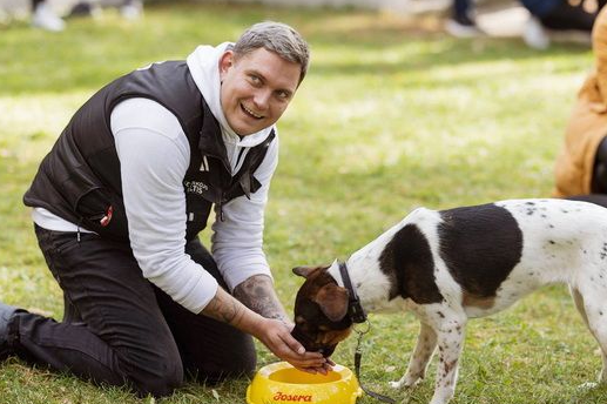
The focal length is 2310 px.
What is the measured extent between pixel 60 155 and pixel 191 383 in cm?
111

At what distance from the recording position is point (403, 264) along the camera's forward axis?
28.4 ft

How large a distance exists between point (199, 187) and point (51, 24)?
53.4ft

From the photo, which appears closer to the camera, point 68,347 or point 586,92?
point 68,347

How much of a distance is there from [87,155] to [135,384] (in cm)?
91

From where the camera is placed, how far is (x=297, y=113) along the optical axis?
63.0ft

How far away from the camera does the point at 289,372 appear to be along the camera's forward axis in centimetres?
922

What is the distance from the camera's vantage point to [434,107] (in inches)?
787

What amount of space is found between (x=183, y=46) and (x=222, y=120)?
15.5m

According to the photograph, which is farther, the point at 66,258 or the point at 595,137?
the point at 595,137

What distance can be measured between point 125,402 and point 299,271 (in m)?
0.83

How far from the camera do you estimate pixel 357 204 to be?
14724mm

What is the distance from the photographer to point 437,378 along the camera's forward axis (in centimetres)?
877

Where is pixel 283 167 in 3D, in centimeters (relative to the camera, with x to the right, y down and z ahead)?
(-14, -24, 1625)

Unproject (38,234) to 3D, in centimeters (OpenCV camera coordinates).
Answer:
(-107, 13, 931)

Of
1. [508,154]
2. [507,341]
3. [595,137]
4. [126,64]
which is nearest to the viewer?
[507,341]

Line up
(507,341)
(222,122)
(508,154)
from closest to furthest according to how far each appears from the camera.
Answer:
(222,122)
(507,341)
(508,154)

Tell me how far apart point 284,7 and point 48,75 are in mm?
8740

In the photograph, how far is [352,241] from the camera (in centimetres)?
1326

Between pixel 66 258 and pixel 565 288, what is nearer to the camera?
pixel 66 258

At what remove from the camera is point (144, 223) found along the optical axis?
27.2 ft

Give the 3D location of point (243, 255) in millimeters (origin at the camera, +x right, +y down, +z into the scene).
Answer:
(-246, 219, 9513)

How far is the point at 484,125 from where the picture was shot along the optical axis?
61.9 feet
